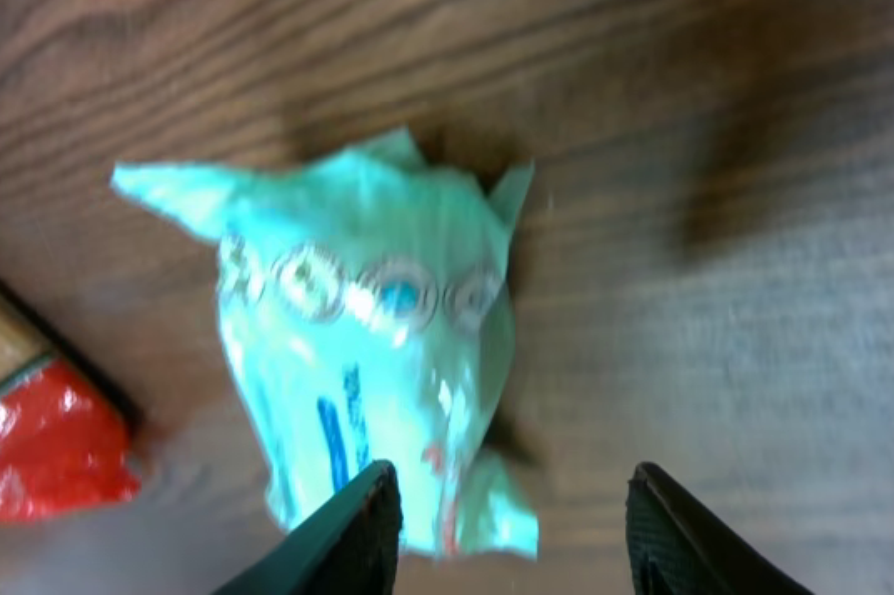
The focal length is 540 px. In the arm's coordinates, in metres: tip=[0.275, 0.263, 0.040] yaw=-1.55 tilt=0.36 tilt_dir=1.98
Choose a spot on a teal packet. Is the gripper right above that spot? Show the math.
Teal packet: at (369, 335)
Where the gripper would land: (577, 334)
Gap right in the image ≈ -0.030 m
Gap up in the image ≈ 0.021 m
Image right, in the arm's axes = (cos(yaw), sin(yaw)) = (cos(-1.55), sin(-1.55)) = (0.021, -1.000)
Image up, in the arm's axes = (-sin(yaw), cos(yaw)) = (1.000, 0.021)
Move = gap right × image right + gap up × image up = -0.030 × (0.021, -1.000) + 0.021 × (1.000, 0.021) = (0.020, 0.030) m
Goal = tip + move = (0.275, 0.263) + (0.020, 0.030) = (0.295, 0.293) m
Length of the move = √(0.020² + 0.030²) = 0.036 m
Lined up (within 0.02 m)? 0.036 ≥ 0.02, so no
